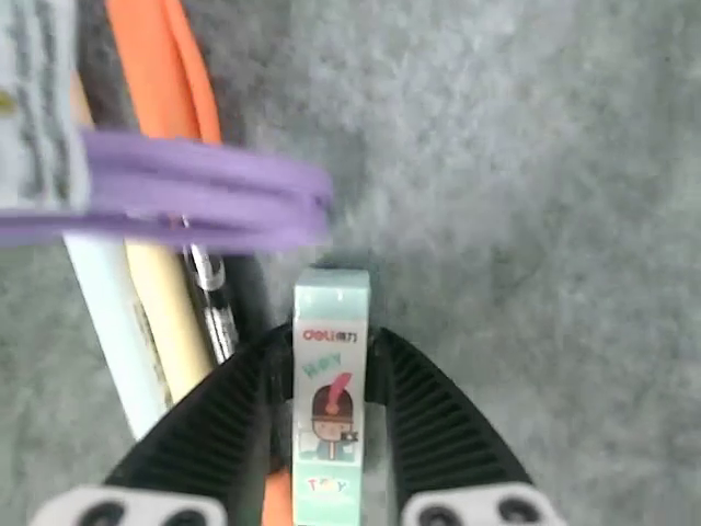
Need depth of pixel (670, 452) from the camera. Use inches. Format: JSON
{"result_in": 5.3}
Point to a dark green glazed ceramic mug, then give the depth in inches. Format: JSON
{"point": null, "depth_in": null}
How far is pixel (262, 52) located from pixel (599, 102)? Use inches. Format: JSON
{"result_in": 3.0}
